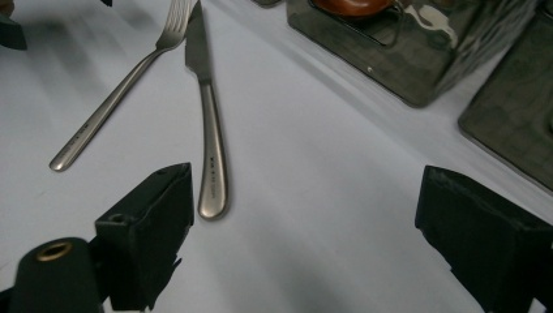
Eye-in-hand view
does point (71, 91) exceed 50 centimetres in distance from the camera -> no
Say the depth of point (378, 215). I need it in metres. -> The camera is 0.155 metres from point (378, 215).
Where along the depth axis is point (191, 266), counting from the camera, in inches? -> Maybe 5.8 inches.
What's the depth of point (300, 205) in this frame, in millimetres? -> 163 millimetres.
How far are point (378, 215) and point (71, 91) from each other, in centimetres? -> They're about 25.3 centimetres apart.
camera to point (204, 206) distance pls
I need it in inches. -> Approximately 6.6 inches.
